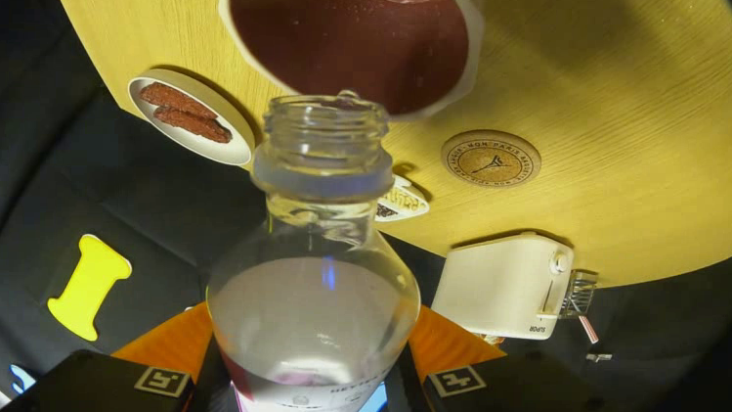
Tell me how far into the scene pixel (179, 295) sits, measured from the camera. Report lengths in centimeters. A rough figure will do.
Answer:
56
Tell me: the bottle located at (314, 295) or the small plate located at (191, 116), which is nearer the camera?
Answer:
bottle
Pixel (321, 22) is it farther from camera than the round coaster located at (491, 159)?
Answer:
Nope.
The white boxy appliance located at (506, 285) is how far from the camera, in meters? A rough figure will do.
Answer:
0.36
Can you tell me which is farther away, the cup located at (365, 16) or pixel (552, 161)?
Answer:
pixel (552, 161)
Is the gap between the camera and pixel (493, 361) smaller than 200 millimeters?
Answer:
Yep.
